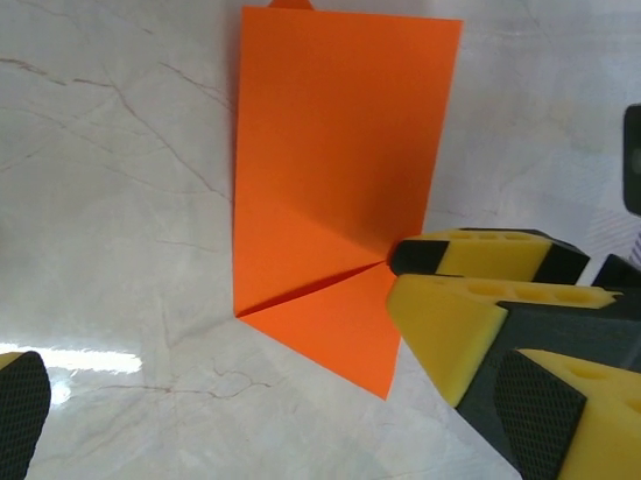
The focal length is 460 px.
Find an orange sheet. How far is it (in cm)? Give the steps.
Location: (344, 90)
Edges: (288, 345), (353, 13)
Span in pixels = sqrt((353 - 288)^2 + (345 - 13)^2) = 338 px
Real span ≈ 13.1 cm
Distance from the camera = focal length * real span / span in pixels = 460 * 13.1 / 338 = 17.8 cm
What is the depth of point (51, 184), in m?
0.116
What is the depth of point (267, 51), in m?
0.143
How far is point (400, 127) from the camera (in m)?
0.184
